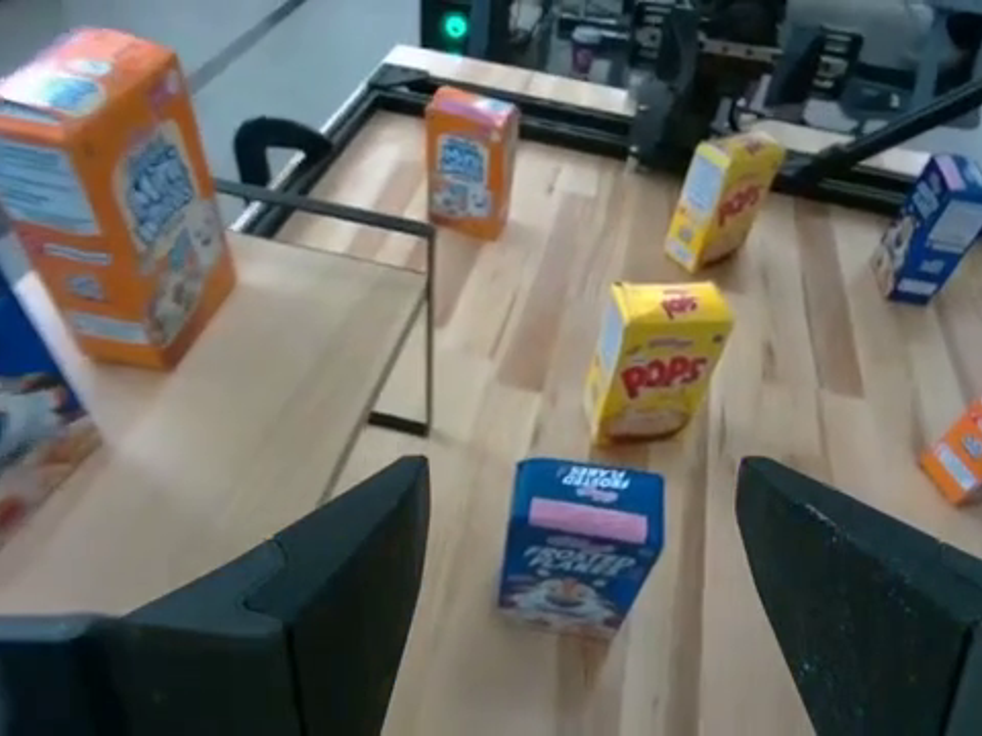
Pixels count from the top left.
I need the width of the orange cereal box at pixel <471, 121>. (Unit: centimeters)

Roughly 7.6 centimetres.

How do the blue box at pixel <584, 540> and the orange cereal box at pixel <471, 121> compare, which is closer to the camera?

The blue box.

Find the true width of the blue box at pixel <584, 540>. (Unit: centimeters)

Roughly 7.1 centimetres.

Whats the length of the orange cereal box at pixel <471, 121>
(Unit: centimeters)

Roughly 12.6 centimetres.

